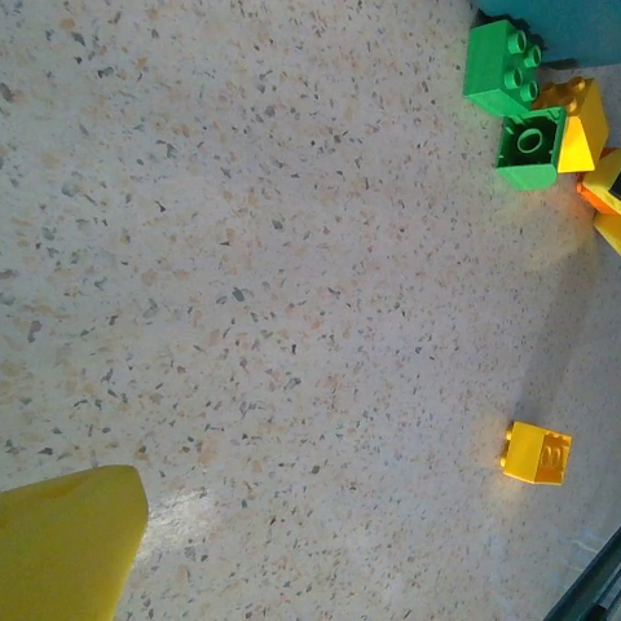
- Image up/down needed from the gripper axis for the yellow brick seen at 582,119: Up
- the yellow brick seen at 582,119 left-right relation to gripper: Right
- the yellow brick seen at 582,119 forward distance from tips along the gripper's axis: 21.6cm
